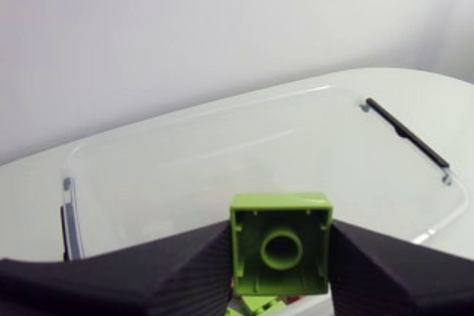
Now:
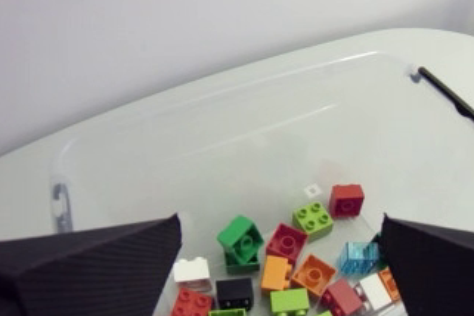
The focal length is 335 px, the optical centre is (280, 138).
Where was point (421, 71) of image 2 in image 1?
[369, 102]
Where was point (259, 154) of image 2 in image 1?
[231, 168]
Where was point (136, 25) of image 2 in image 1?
[129, 57]
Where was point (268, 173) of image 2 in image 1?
[238, 186]
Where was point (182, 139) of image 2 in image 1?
[169, 151]
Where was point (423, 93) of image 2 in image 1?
[370, 120]
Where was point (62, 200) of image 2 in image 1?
[71, 192]
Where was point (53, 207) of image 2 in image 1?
[65, 194]
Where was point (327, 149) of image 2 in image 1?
[289, 168]
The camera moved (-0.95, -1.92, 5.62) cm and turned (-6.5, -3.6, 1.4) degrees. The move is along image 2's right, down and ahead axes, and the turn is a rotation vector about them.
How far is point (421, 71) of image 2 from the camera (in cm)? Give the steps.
Same point in image 1: (369, 102)
Lens distortion: too large to triangulate
Estimated depth ≈ 25.0 cm
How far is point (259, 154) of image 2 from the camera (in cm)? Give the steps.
Same point in image 1: (231, 168)
Lens distortion: small
Corrected for the turn = (231, 168) rotated by (6.5, 3.6, -1.4) degrees = (253, 131)
Shift in y = 131 − 154 = -23 px
Pixels from centre = 131 − 138 = -7 px
Depth = (focal length × move down − pixels from centre × move ahead) ÷ shift = (335 × (-1.92) − (-7) × 5.62) ÷ (-23) = (-643.2 − (-39.34)) ÷ (-23) = -603.86 ÷ (-23) = 26.3 cm
